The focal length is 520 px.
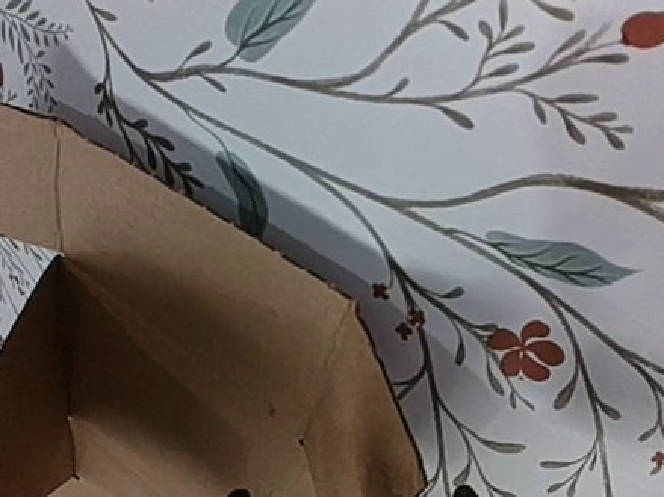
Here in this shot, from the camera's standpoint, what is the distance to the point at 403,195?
0.104 metres

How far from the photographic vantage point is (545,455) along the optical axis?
10.9cm

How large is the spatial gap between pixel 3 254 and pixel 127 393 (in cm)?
9.3

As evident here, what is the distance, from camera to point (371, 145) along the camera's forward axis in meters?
0.103

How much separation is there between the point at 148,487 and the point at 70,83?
0.566ft

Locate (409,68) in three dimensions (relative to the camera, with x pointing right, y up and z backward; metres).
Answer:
(0.015, 0.034, -0.094)

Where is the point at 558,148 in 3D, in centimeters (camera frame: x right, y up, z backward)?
(4.1, 1.8, -8.6)

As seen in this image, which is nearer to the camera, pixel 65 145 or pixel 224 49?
pixel 224 49

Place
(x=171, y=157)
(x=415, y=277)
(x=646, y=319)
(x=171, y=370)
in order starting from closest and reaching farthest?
(x=646, y=319)
(x=415, y=277)
(x=171, y=157)
(x=171, y=370)

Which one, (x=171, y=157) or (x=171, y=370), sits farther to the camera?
(x=171, y=370)

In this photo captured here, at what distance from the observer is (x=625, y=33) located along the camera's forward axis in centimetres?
7.3

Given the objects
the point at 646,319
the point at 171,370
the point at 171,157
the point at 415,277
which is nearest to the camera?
the point at 646,319

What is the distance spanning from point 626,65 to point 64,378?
227 mm

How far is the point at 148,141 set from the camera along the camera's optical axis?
13.3 cm

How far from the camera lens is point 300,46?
103 millimetres

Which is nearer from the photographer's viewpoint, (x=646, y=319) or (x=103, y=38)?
(x=646, y=319)

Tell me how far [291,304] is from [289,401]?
0.032 meters

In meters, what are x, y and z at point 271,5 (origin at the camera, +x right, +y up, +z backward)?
(-0.013, 0.052, -0.102)

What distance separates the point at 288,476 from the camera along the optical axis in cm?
15.2

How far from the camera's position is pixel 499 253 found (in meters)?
0.099

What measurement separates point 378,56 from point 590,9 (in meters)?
0.041

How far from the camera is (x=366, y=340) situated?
111mm

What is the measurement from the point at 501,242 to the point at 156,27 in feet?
0.320
